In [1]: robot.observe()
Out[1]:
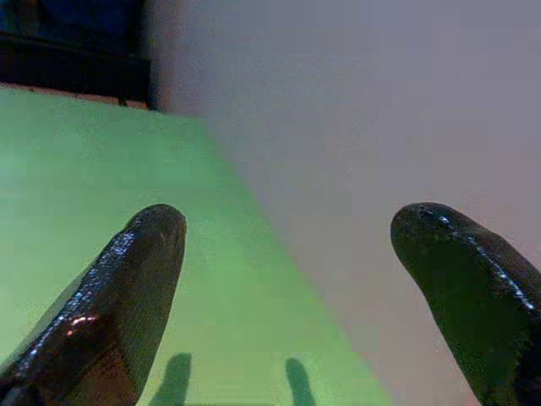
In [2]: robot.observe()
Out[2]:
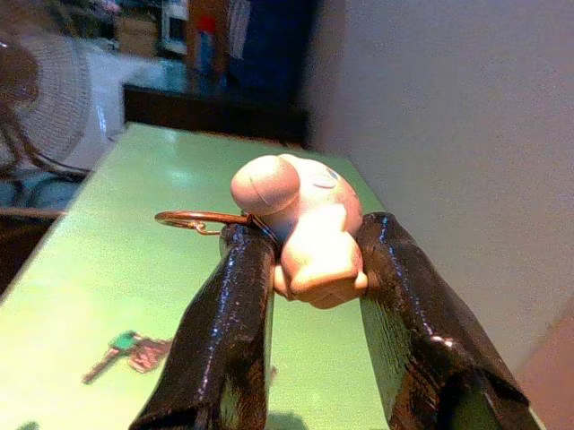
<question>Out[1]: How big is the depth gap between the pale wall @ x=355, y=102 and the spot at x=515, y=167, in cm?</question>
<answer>approximately 9.4 centimetres</answer>
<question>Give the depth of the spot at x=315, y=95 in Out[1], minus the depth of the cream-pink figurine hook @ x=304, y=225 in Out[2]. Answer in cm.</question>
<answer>21.4 centimetres</answer>
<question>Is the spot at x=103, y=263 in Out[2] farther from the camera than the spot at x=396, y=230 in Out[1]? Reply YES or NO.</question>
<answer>YES</answer>
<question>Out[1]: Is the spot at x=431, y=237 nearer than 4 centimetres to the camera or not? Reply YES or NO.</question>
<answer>NO</answer>
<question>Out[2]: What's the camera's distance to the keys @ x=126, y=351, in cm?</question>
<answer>approximately 25.9 centimetres</answer>
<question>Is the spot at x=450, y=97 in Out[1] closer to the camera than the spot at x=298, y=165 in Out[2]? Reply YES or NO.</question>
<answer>NO</answer>
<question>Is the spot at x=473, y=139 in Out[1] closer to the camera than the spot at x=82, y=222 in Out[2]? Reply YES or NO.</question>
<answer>YES</answer>
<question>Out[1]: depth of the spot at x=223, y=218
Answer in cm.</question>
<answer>approximately 35.7 centimetres</answer>
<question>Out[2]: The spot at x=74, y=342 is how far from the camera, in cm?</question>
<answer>approximately 25.7 centimetres</answer>
